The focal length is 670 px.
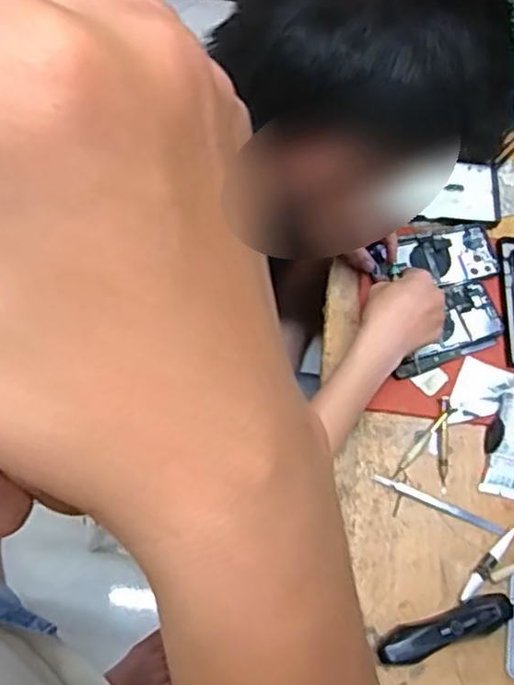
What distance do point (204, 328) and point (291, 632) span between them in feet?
0.22

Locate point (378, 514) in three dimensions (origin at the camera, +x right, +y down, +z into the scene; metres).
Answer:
(0.128, 0.181, 0.707)

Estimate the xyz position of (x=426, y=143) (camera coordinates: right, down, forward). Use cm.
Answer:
(12.7, -15.0, 50.2)

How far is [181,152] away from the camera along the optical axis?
0.11m

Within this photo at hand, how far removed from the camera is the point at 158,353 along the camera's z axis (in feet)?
0.38

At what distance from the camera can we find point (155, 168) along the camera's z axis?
10.9cm

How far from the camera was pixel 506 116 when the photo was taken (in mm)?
499

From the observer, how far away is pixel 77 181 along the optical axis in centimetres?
10.1

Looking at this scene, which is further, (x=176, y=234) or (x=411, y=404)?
(x=411, y=404)

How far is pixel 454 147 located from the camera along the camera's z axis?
19.70 inches

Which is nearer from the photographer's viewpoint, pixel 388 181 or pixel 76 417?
pixel 76 417

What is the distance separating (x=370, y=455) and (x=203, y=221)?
0.65 meters

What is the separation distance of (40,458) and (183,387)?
28 mm

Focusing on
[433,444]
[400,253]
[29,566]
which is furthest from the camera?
[29,566]

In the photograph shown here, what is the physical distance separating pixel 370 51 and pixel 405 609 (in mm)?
522

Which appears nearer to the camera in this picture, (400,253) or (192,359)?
(192,359)

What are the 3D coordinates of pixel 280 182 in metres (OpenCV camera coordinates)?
(0.019, -0.129, 0.541)

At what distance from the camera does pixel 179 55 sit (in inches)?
4.60

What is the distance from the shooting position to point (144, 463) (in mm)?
121

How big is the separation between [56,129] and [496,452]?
0.70 meters

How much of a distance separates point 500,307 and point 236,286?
2.379ft

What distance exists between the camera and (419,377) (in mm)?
761

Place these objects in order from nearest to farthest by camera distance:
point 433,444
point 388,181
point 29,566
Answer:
point 388,181 → point 433,444 → point 29,566
